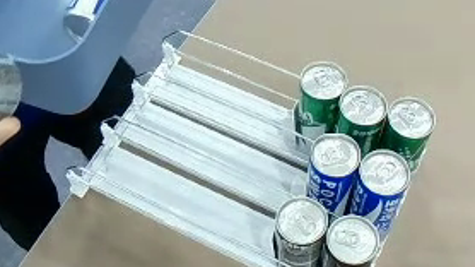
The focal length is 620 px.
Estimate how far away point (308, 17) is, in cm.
87.6
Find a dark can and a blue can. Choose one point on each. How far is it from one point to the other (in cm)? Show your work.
Dark can: at (351, 238), depth ≈ 59.2 cm
Blue can: at (381, 187), depth ≈ 59.6 cm
Difference across the image ≈ 5.9 cm
Depth difference = 59.6 - 59.2 = 0.4 cm
Straight-line distance = sqrt(difference across the image^2 + depth difference^2) = sqrt(5.9^2 + 0.4^2) = 5.9 cm
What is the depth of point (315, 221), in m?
0.600
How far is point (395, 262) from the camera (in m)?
0.710
